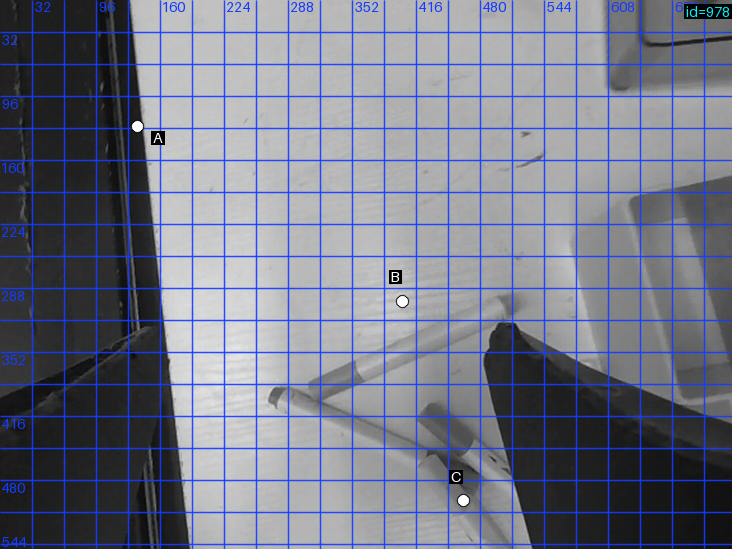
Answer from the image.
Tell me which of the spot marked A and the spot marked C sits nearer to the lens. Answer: spot marked C
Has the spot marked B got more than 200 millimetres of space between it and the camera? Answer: yes
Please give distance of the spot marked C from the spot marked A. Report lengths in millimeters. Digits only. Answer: 301
